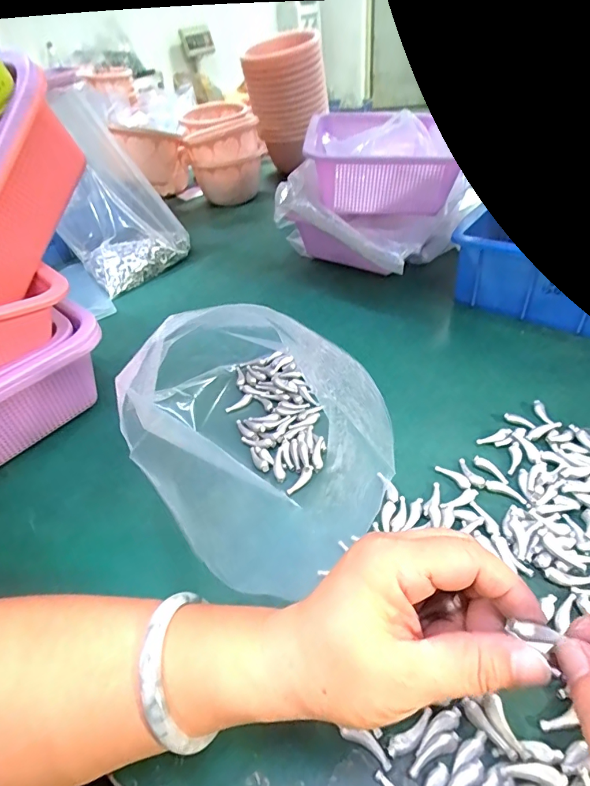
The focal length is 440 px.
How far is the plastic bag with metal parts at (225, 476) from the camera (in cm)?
34.2
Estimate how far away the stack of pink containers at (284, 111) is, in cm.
88.4
